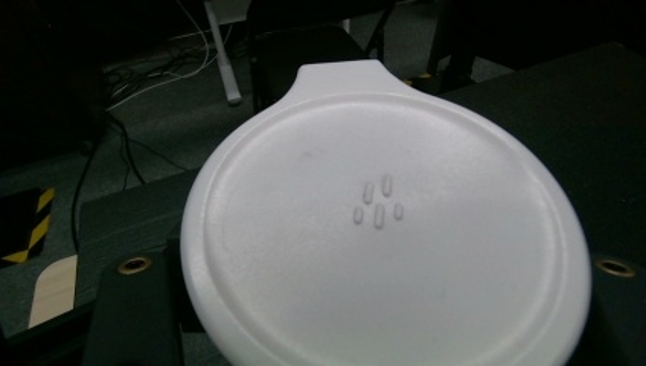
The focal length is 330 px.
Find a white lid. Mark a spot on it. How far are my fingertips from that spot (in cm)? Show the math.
Where the fingertips would meet: at (351, 205), depth: about 11.4 cm
White lid: at (389, 229), depth: about 7.1 cm
Forward = object depth - fingertip depth = 7.1 - 11.4 = -4.3 cm
Right of the fingertips: about 0.5 cm
Down from the fingertips: about 0.2 cm
Straight-line distance = sqrt(forward^2 + right^2 + down^2) = sqrt((-4.3)^2 + 0.5^2 + 0.2^2) = 4.3 cm
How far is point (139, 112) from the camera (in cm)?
182.8
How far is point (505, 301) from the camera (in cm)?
6.2
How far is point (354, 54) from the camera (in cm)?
136.3
